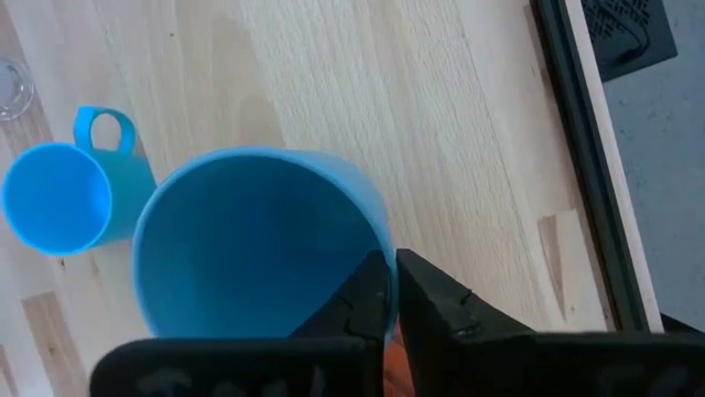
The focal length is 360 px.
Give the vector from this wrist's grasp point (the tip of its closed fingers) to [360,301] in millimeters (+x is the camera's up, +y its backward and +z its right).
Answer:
(-1, 39, -9)

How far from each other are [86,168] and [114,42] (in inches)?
6.71

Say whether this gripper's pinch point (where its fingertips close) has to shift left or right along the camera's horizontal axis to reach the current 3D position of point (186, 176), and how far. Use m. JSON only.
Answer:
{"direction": "left", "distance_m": 0.059}

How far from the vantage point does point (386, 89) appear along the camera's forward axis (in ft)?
0.680

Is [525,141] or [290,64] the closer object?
[290,64]

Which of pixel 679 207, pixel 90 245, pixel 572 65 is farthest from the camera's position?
pixel 679 207

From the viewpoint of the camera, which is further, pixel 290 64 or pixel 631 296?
pixel 631 296

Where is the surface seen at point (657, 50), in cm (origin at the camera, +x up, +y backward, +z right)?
(25.3, -59.4, 51.0)

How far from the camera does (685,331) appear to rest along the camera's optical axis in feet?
1.240

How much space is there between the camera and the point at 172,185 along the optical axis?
102mm

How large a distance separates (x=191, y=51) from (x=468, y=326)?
0.700 feet

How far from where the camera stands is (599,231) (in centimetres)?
35.3

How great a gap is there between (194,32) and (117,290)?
0.295 m

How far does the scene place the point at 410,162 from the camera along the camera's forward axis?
20.9 centimetres

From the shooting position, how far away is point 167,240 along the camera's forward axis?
113 millimetres

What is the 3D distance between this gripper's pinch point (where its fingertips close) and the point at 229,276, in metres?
0.064

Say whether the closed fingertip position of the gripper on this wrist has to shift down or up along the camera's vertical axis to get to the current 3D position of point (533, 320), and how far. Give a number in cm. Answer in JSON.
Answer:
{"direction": "down", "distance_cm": 5.4}

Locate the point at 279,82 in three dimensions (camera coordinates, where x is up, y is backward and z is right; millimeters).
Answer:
(69, -207, -43)

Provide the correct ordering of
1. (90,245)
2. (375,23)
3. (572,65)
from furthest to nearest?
1. (572,65)
2. (90,245)
3. (375,23)

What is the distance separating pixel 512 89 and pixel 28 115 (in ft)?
1.597

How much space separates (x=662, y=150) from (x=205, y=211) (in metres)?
1.547

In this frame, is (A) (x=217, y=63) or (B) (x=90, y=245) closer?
(A) (x=217, y=63)

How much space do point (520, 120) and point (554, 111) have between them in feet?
0.113

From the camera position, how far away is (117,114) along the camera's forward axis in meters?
0.310

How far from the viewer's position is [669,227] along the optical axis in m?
1.221

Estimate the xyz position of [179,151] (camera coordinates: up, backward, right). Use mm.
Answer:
(29, -208, -102)

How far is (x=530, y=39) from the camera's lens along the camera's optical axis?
345 millimetres
